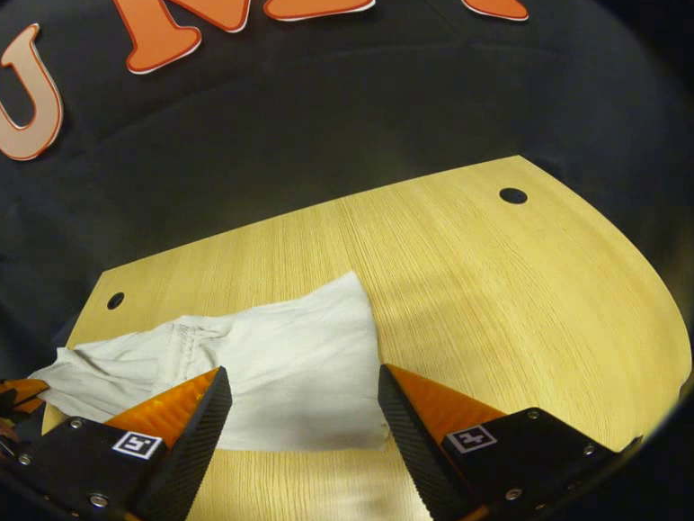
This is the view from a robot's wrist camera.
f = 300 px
Guess how far the surface at 57,244 is from the lens. Reply in plain English.
0.441 m, roughly.

Distance of the surface at 382,139 from the lens? Reply in plain English.
About 0.453 m from the camera.

The surface at 264,127 is how far from the surface at 165,435? Reply in plain English.
Just about 0.442 m.

Find the distance between the surface at 382,139 and the surface at 491,154. Reply in plain English.
Looks like 0.258 m.

